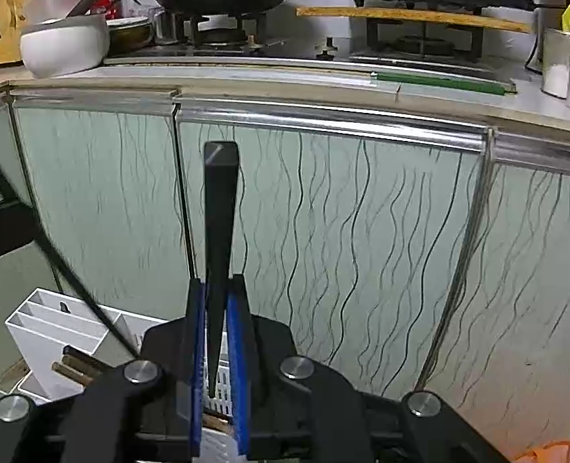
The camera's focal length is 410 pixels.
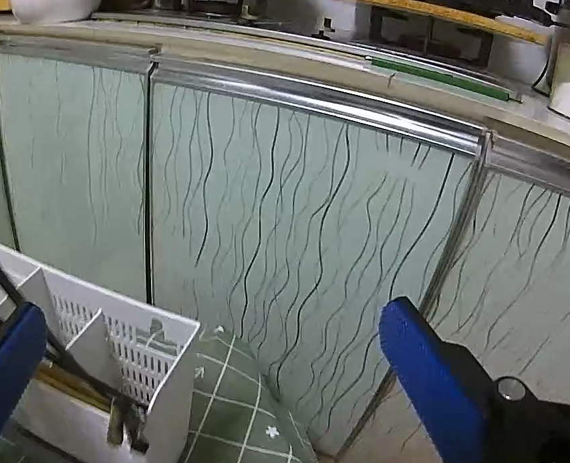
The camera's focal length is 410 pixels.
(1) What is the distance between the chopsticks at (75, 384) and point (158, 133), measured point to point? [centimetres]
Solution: 42.2 cm
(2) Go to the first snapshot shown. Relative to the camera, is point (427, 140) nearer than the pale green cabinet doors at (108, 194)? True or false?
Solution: true
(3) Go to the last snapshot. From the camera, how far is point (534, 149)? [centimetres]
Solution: 37.4 cm
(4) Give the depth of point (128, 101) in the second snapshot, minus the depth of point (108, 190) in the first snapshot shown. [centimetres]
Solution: -16.2 cm
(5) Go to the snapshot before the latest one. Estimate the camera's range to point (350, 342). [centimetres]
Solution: 68.7 cm
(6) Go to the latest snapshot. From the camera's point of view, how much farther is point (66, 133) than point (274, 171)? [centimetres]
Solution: 11.9 cm
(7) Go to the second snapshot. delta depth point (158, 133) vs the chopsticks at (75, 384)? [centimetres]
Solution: 33.7 cm
